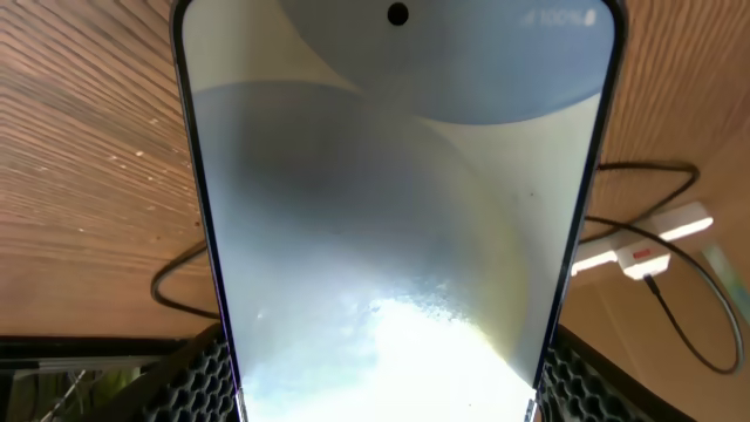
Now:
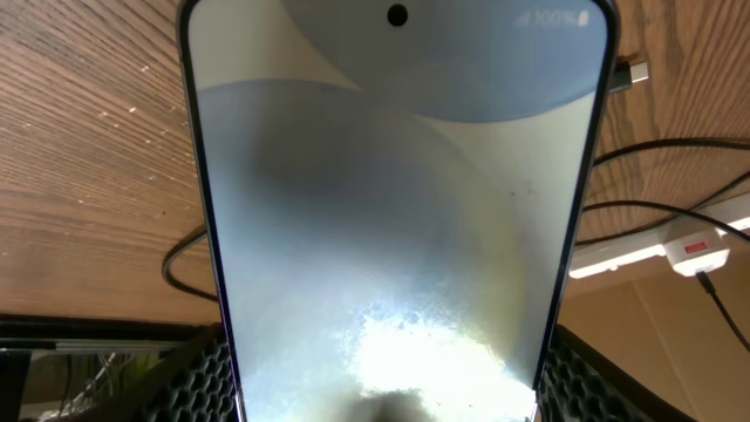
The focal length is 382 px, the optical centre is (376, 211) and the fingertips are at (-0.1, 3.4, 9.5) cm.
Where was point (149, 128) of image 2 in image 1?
[153, 168]
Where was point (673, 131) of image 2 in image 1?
[612, 157]
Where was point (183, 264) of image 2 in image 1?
[172, 282]
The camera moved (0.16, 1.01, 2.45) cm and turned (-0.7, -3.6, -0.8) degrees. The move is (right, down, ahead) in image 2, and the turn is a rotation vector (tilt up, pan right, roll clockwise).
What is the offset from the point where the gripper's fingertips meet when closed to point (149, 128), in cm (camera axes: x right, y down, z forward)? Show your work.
Match in image 1: (153, 168)
Lens distortion: small
With the camera's turn undone = (153, 168) rotated by (0.7, 3.6, 0.8) degrees = (184, 162)
Shift in x = 184 - 149 = 35 px
Pixels from centre = 184 - 376 = -192 px
Depth = (focal length * move right - pixels from centre * move ahead) / shift = (382 * 0.16 - (-192) * 2.45) / 35 = (61.12 - (-470.4)) / 35 = 531.52 / 35 = 15.2 cm
Right of the camera = (x - centre x) * depth / focal length = (149 - 376) * 15.2 / 382 = -9.0 cm
Down from the camera = (y - centre y) * depth / focal length = (128 - 211) * 15.2 / 382 = -3.3 cm
From the fingertips = (right, down, depth) - fingertips = (-9.0, -3.3, 15.2) - (-0.1, 3.4, 9.5) = (-8.9, -6.7, 5.7) cm
Between the fingers? no
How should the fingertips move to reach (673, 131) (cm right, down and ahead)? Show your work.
Match in image 1: (612, 157)
Lens distortion: small
With the camera's turn undone = (612, 157) rotated by (0.7, 3.6, 0.8) degrees = (648, 153)
Shift in x = 648 - 673 = -25 px
Pixels from centre = 648 - 376 = 272 px
Depth = (focal length * move right - pixels from centre * move ahead) / shift = (382 * 0.16 - 272 * 2.45) / (-25) = (61.12 - 666.4) / (-25) = -605.28 / (-25) = 24.2 cm
Right of the camera ≈ 19.1 cm
Down from the camera ≈ -5.1 cm
From the fingertips = (right, down, depth) - fingertips = (19.1, -5.1, 24.2) - (-0.1, 3.4, 9.5) = (19.2, -8.5, 14.7) cm
Between the fingers? no
